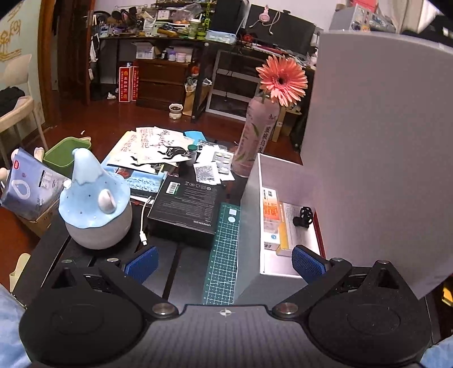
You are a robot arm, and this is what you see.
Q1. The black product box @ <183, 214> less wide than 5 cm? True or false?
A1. false

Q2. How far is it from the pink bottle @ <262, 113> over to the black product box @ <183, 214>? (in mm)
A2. roughly 232 mm

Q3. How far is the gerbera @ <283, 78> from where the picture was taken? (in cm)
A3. roughly 32.1 cm

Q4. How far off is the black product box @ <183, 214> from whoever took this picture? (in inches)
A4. roughly 11.8 in

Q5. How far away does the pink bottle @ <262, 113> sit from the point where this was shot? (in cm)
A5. roughly 36.6 cm

